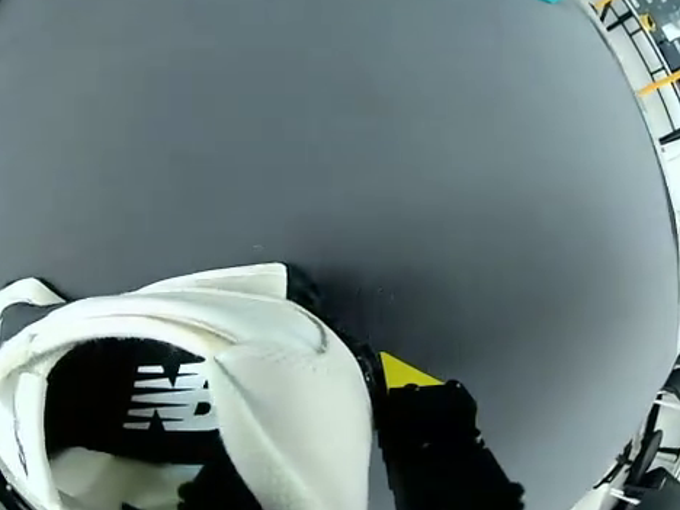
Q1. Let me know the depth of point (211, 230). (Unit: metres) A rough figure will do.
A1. roughly 0.14 metres

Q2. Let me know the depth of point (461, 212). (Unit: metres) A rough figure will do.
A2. roughly 0.17 metres

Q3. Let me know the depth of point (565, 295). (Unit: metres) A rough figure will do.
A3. roughly 0.20 metres

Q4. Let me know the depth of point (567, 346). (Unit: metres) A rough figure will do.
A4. roughly 0.19 metres

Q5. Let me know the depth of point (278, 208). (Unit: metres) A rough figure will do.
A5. roughly 0.15 metres

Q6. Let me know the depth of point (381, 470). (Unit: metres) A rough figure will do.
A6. roughly 0.15 metres

